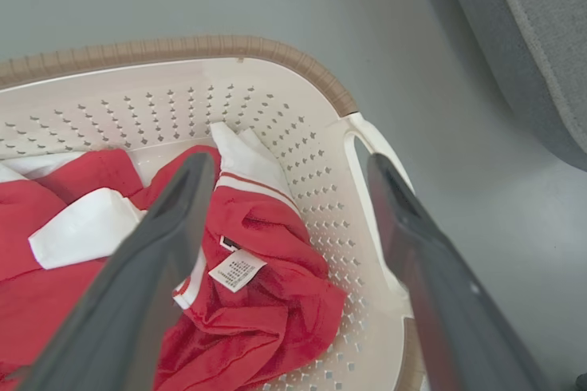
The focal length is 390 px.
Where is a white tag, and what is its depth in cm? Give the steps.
Location: (234, 272)
Endpoints: (221, 283), (253, 255)
Span in pixels = √((253 - 221)² + (283 - 255)²) = 43 px
Actual span ≈ 2.9 cm
Distance = focal length × actual span / span in pixels = 390 × 2.9 / 43 = 26.3 cm
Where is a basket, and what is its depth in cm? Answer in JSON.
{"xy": [135, 96], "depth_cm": 25.3}
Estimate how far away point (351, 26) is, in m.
0.419
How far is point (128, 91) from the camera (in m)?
0.243
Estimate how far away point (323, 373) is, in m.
0.235
